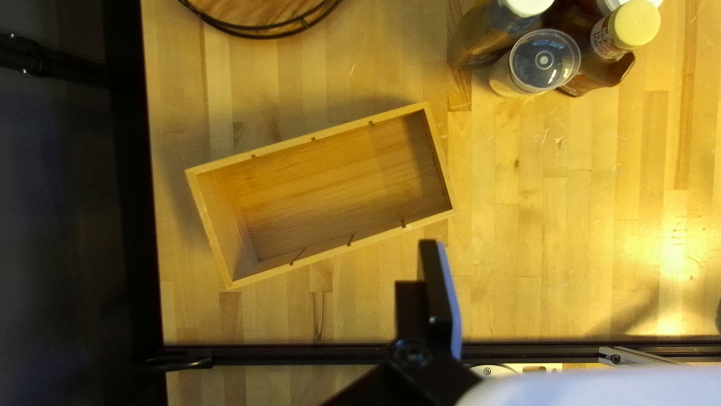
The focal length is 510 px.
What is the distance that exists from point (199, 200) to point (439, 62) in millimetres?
309

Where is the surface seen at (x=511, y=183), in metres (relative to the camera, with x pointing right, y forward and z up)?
(0.179, 0.598, 0.023)

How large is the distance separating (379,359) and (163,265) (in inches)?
11.42

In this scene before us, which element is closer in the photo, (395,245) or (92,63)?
(395,245)

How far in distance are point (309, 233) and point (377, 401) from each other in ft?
1.689

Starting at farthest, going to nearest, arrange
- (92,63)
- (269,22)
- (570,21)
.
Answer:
(92,63), (269,22), (570,21)

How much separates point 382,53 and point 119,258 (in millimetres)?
516

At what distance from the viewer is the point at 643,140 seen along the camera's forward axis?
58.6cm

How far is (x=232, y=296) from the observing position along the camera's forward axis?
0.631 meters

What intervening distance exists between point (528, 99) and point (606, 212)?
16.4cm

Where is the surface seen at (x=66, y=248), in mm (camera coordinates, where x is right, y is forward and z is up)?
(-390, 683, -61)

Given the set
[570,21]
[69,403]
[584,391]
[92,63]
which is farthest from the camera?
[92,63]

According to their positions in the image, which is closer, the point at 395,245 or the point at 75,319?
the point at 395,245

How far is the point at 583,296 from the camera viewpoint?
60.4 cm

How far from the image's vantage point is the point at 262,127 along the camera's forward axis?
0.611 meters

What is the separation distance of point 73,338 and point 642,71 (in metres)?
0.791

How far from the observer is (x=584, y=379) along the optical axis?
0.076m

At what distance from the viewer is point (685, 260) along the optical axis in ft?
1.947

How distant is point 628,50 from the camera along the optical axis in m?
0.401

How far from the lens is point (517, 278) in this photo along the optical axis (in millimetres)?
607

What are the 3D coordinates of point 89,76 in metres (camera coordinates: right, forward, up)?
(-0.391, 0.753, 0.182)

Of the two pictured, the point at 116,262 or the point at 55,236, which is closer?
the point at 55,236

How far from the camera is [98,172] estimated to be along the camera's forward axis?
0.762m
